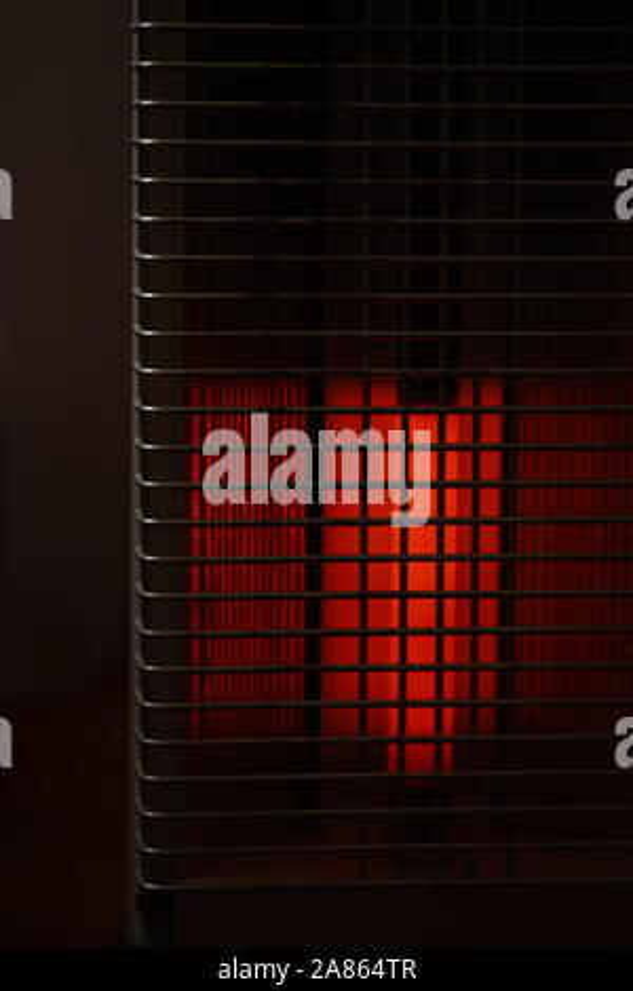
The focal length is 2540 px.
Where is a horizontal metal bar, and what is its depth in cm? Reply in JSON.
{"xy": [391, 222], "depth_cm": 72.0}
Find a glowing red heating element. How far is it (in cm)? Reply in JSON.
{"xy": [372, 574], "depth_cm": 76.7}
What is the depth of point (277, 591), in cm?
75.6
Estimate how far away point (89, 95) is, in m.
0.727
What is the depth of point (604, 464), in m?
0.760
